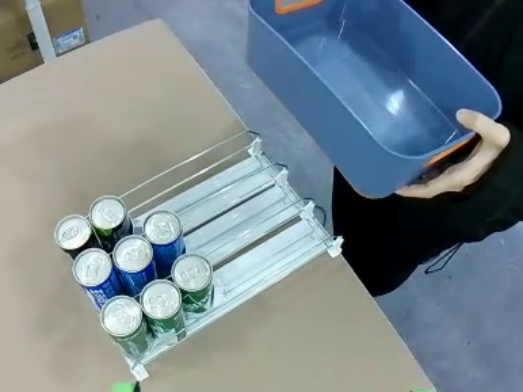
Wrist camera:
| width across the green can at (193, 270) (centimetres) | 4.2 |
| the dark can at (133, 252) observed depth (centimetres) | 60.5 |
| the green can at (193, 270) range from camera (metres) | 0.608 |
